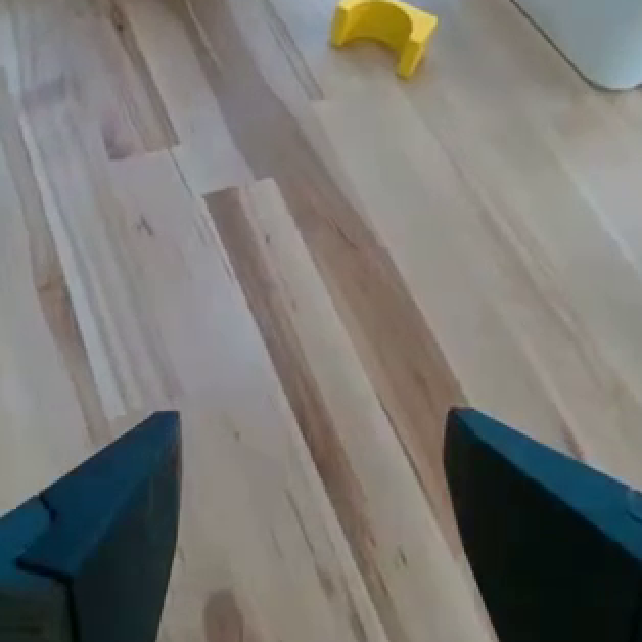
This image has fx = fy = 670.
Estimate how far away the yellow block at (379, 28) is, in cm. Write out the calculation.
True size ≈ 6.4 cm
Edges: (335, 8), (425, 49)
Size in pixels = √((425 - 335)² + (49 - 8)²) = 99 px
Distance from the camera = focal length × true size / size in pixels = 670 × 6.4 / 99 = 43.3 cm
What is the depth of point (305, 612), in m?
0.297
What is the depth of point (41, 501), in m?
0.073
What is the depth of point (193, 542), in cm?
30.7
